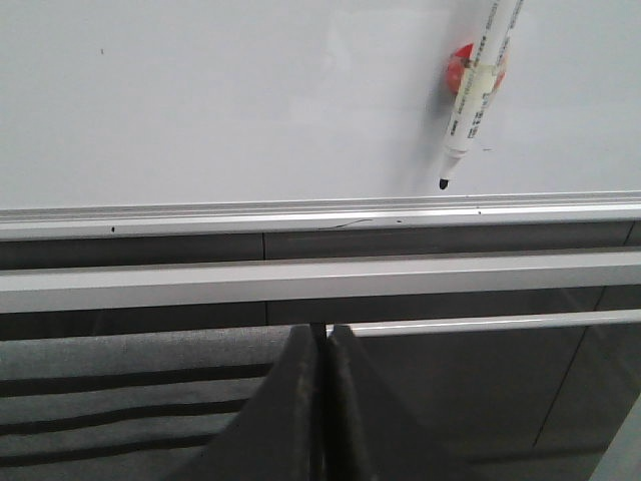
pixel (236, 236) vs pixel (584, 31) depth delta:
2 inches.
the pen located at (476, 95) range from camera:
9 inches.
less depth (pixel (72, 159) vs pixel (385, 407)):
Pixel (385, 407).
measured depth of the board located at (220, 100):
10 inches.
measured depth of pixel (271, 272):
12 inches.
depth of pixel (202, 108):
10 inches.
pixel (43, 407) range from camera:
14 inches.
